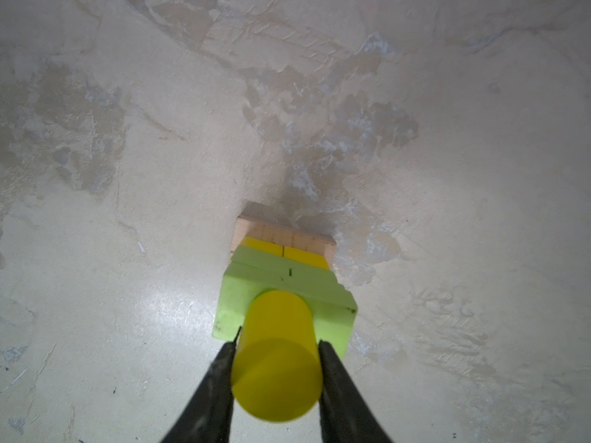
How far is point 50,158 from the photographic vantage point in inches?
7.14

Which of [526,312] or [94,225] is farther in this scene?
[526,312]

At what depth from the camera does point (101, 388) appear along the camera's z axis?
0.22 meters

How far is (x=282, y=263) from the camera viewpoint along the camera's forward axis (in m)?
0.14

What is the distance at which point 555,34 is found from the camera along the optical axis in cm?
18.0

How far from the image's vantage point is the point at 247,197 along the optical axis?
19.1 centimetres

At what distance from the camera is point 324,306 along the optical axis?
0.11m

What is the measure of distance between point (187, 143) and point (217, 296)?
11.7cm

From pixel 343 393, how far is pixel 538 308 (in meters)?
0.23

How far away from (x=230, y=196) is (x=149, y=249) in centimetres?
7.9

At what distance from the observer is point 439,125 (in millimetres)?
187

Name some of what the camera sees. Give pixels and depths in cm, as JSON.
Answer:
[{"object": "short yellow cylinder", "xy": [278, 375], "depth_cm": 7.9}]

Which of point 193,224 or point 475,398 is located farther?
point 475,398

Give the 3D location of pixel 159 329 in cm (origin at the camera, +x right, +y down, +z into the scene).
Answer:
(-11.7, 8.7, 20.8)

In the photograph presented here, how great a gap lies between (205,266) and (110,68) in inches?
6.10

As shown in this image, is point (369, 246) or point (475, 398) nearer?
point (369, 246)

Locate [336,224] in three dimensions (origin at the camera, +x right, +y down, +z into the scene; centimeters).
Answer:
(3.1, 0.2, 19.7)

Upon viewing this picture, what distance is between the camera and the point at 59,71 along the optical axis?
171mm
